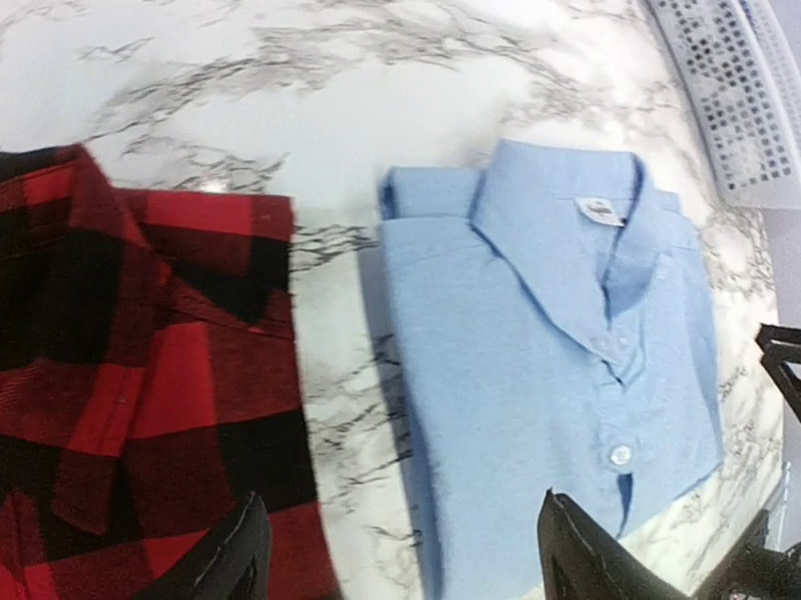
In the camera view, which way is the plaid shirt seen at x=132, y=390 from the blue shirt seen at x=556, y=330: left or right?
Left.
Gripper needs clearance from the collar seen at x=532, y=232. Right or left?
Left.
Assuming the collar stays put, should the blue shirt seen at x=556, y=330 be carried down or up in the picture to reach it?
Up.
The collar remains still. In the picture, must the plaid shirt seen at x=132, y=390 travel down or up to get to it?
Up.
